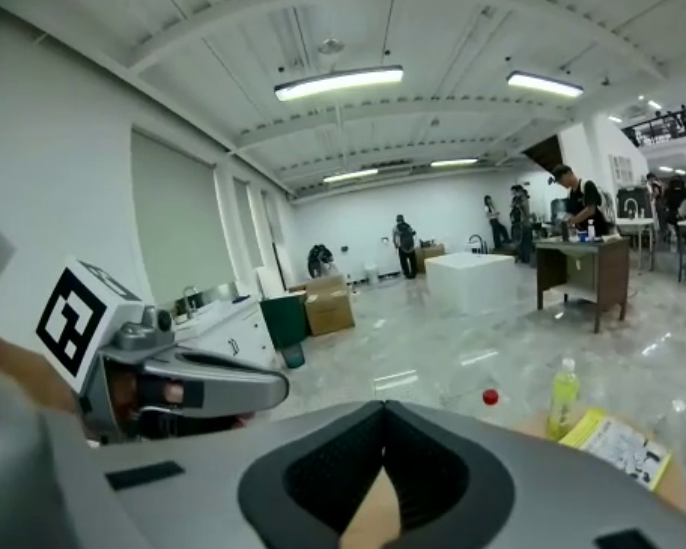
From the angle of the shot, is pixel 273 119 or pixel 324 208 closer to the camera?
pixel 273 119

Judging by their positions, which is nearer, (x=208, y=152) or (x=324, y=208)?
(x=208, y=152)

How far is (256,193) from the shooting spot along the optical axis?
3.866 meters

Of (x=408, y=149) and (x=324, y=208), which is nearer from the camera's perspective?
(x=408, y=149)

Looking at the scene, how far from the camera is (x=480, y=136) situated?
3691 millimetres

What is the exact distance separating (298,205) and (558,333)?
5.042 metres

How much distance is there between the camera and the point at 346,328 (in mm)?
2878

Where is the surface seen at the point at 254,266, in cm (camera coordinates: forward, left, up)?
(352.8, 136.5, 12.5)

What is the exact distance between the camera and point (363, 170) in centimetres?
454.2

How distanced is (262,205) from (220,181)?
116.2 centimetres

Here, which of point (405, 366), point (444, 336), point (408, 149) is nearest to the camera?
point (405, 366)

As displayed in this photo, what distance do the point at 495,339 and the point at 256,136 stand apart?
11.974 ft

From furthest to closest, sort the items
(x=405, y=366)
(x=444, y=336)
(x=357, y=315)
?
(x=357, y=315), (x=444, y=336), (x=405, y=366)

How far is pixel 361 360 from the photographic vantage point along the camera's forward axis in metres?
1.977

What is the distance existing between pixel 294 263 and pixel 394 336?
3.171m

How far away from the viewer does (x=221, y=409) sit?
5.22 inches

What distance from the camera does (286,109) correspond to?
2499 mm

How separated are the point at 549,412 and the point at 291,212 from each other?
17.216 feet

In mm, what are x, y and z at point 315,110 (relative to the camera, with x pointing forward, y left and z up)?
(2645, 423, 2093)

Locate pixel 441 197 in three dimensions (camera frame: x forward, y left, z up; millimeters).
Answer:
(4595, -2116, 1740)

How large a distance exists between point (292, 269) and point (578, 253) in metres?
4.515

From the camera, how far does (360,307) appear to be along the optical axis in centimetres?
367.7

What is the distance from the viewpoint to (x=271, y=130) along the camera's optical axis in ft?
9.175
